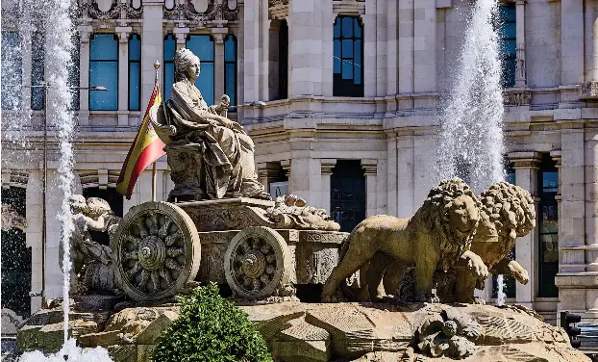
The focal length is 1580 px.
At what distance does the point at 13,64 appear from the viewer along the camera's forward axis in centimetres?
6128

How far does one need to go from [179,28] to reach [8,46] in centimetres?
671

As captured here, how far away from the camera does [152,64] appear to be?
6222 cm

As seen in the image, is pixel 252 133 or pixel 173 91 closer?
pixel 173 91

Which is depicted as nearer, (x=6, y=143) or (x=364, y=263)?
(x=364, y=263)

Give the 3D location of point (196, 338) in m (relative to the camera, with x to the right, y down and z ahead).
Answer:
(-1.37, 2.10, 21.20)

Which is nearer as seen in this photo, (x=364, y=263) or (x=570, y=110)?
(x=364, y=263)

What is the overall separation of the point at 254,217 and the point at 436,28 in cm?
3533

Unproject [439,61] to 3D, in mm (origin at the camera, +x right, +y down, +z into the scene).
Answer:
(5224, -4439, 58750)

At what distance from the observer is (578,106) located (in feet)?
184

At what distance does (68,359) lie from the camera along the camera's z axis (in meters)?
24.1

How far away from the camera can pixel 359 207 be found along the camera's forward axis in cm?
5875

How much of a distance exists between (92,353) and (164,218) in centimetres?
239

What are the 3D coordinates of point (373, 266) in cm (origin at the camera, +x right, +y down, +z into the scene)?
(120, 137, 2555)

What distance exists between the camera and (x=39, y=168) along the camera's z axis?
200ft

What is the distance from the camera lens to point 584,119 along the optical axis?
55906mm

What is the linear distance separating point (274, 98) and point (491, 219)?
35.9 metres

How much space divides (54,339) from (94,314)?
0.77 meters

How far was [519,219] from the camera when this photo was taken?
2572 centimetres

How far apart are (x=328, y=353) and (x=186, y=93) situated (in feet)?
17.6

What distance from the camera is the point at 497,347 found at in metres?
23.1
